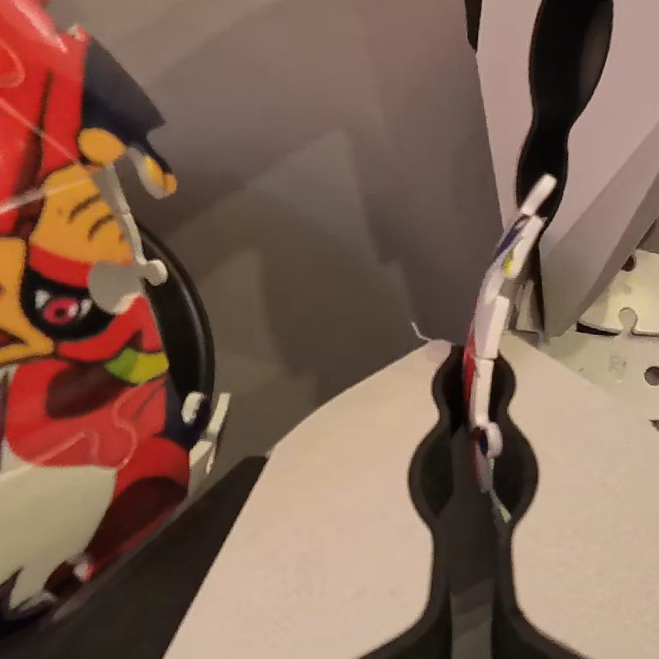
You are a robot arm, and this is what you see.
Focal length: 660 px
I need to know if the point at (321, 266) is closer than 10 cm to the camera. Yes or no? No.
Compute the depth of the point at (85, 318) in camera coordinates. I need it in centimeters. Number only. 8.1
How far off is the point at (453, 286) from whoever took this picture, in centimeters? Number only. 18.3
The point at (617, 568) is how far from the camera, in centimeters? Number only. 6.8
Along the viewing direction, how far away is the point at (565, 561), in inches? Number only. 2.8
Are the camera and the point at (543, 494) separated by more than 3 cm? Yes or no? Yes.
